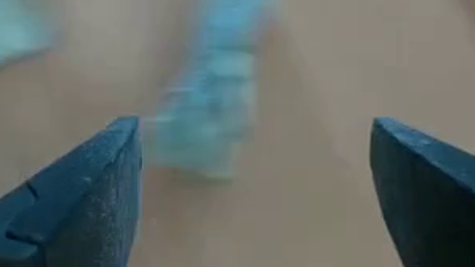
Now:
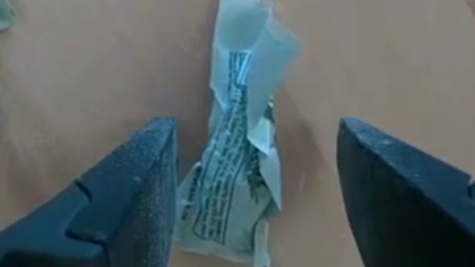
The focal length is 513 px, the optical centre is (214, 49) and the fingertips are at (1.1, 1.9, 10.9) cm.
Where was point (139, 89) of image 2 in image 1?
[168, 22]
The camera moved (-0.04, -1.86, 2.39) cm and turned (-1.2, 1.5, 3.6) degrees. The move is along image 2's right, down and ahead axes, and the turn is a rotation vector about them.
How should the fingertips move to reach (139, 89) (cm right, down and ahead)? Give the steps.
Match in image 1: (168, 22)
Lens distortion: small
Corrected for the turn = (168, 22) rotated by (1.2, -1.5, -3.6) degrees = (152, 15)
Parallax in y = 15 - 89 = -74 px
Pixels from centre = 15 - 49 = -34 px
Depth = (focal length * move down - pixels from centre * move ahead) / parallax = (513 * (-1.86) - (-34) * 2.39) / (-74) = (-954.18 - (-81.26)) / (-74) = -872.92 / (-74) = 11.8 cm
Right of the camera = (x - centre x) * depth / focal length = (139 - 214) * 11.8 / 513 = -1.7 cm
Down from the camera = (y - centre y) * depth / focal length = (89 - 49) * 11.8 / 513 = 0.9 cm
From the fingertips = (right, down, depth) - fingertips = (-1.7, 0.9, 11.8) - (1.1, 1.9, 10.9) = (-2.8, -1.0, 0.9) cm
Is that point where the fingertips would close? maybe
